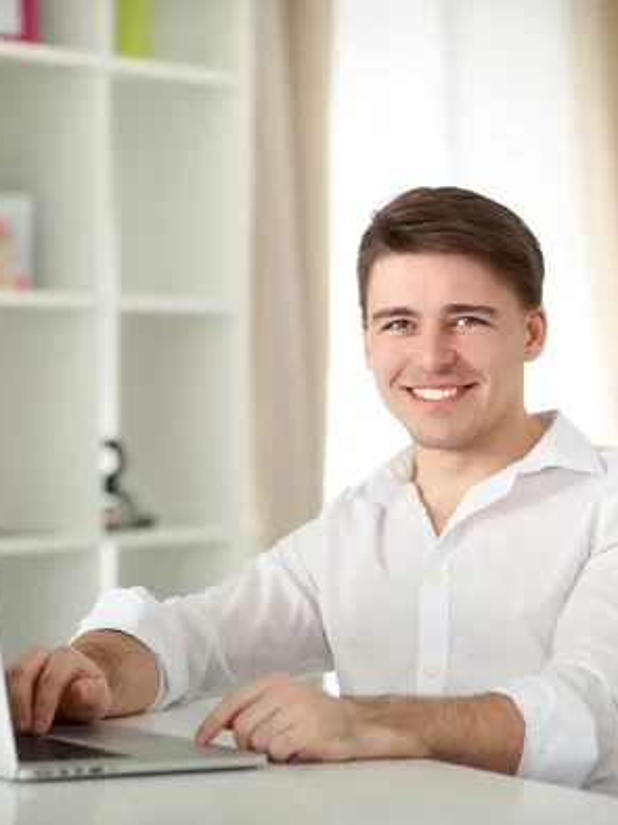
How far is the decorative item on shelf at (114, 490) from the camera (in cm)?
438.7
